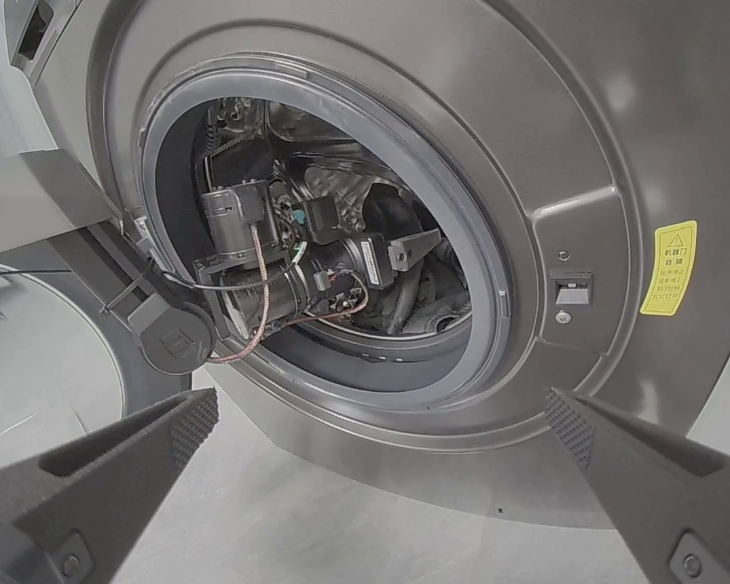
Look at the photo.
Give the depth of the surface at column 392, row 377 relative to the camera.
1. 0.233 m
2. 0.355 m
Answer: 2.
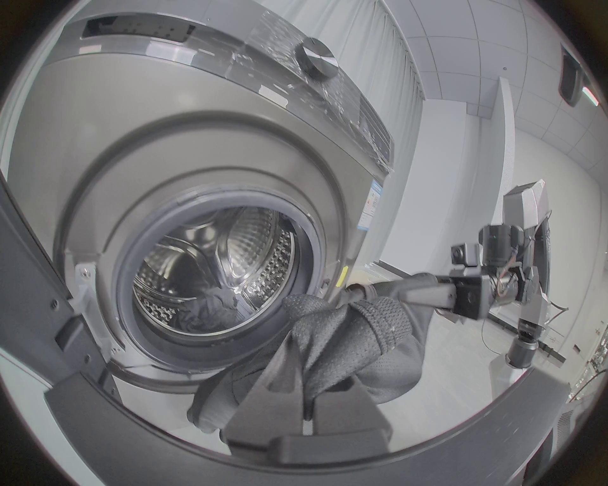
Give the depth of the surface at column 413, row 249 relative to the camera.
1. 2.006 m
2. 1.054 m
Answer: 1.
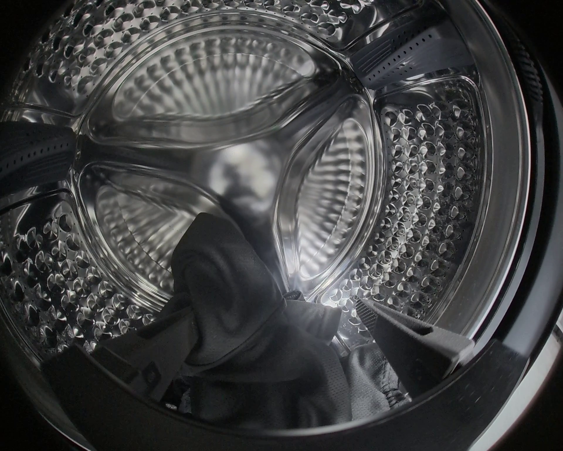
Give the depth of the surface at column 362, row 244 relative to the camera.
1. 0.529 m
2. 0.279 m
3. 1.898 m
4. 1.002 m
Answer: 2.
